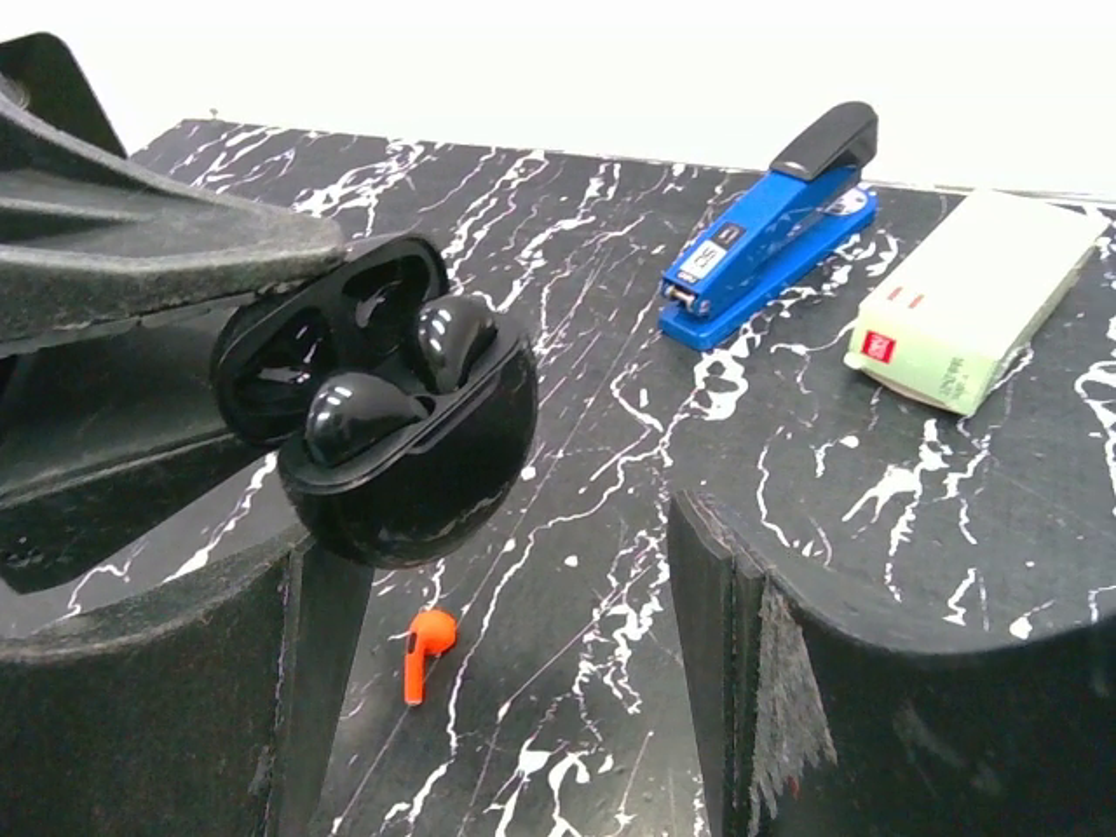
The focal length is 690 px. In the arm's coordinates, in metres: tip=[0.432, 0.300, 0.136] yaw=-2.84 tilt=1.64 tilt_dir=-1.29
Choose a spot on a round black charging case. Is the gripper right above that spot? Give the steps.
Round black charging case: pixel (410, 447)
Where the gripper would land: (521, 502)
Offset right in the image ≈ -0.006 m
Offset up in the image ≈ -0.023 m (as if seen from straight overhead; perspective puts the point's pixel above the landing spot)
Image right, in the arm's axes = (cos(yaw), sin(yaw)) = (cos(-2.84), sin(-2.84)) = (-0.955, -0.297)
Image up, in the arm's axes = (-sin(yaw), cos(yaw)) = (0.297, -0.955)
Move = offset right · image right + offset up · image up = -0.006 · (-0.955, -0.297) + (-0.023) · (0.297, -0.955) = (-0.001, 0.024) m
Target = tip + move = (0.432, 0.300) + (-0.001, 0.024) = (0.431, 0.324) m
Length of the move = √((-0.001)² + 0.024²) = 0.024 m
Lined up (within 0.02 m)? 0.024 ≥ 0.02, so no
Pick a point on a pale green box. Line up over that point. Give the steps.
Pale green box: pixel (977, 299)
Where the gripper would land: (521, 502)
Offset right in the image ≈ 0.169 m
Offset up in the image ≈ 0.131 m
Image right, in the arm's axes = (cos(yaw), sin(yaw)) = (cos(-2.84), sin(-2.84)) = (-0.955, -0.297)
Image up, in the arm's axes = (-sin(yaw), cos(yaw)) = (0.297, -0.955)
Move = offset right · image right + offset up · image up = 0.169 · (-0.955, -0.297) + 0.131 · (0.297, -0.955) = (-0.122, -0.175) m
Target = tip + move = (0.432, 0.300) + (-0.122, -0.175) = (0.310, 0.125) m
Length of the move = √((-0.122)² + (-0.175)²) = 0.213 m
Already lined up (within 0.02 m)? 0.213 ≥ 0.02, so no
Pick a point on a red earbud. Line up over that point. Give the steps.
Red earbud: pixel (422, 647)
Where the gripper would land: (521, 502)
Offset right in the image ≈ -0.057 m
Offset up in the image ≈ 0.021 m (as if seen from straight overhead; perspective puts the point's pixel below the landing spot)
Image right, in the arm's axes = (cos(yaw), sin(yaw)) = (cos(-2.84), sin(-2.84)) = (-0.955, -0.297)
Image up, in the arm's axes = (-sin(yaw), cos(yaw)) = (0.297, -0.955)
Move = offset right · image right + offset up · image up = -0.057 · (-0.955, -0.297) + 0.021 · (0.297, -0.955) = (0.061, -0.003) m
Target = tip + move = (0.432, 0.300) + (0.061, -0.003) = (0.493, 0.297) m
Length of the move = √(0.061² + (-0.003)²) = 0.061 m
Already lined up (within 0.02 m)? 0.061 ≥ 0.02, so no
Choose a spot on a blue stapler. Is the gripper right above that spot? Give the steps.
Blue stapler: pixel (768, 227)
Where the gripper would land: (521, 502)
Offset right in the image ≈ 0.101 m
Offset up in the image ≈ 0.196 m
Image right, in the arm's axes = (cos(yaw), sin(yaw)) = (cos(-2.84), sin(-2.84)) = (-0.955, -0.297)
Image up, in the arm's axes = (-sin(yaw), cos(yaw)) = (0.297, -0.955)
Move = offset right · image right + offset up · image up = 0.101 · (-0.955, -0.297) + 0.196 · (0.297, -0.955) = (-0.038, -0.217) m
Target = tip + move = (0.432, 0.300) + (-0.038, -0.217) = (0.394, 0.083) m
Length of the move = √((-0.038)² + (-0.217)²) = 0.220 m
Lined up (within 0.02 m)? 0.220 ≥ 0.02, so no
